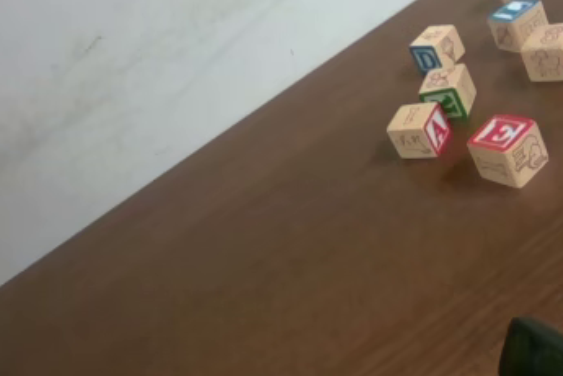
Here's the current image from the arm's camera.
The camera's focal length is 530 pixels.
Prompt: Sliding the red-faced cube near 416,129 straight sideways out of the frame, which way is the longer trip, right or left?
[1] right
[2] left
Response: 2

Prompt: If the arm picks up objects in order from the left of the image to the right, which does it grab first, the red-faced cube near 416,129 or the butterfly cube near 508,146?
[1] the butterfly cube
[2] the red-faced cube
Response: 2

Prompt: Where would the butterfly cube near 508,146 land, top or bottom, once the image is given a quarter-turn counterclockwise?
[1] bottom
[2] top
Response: 2

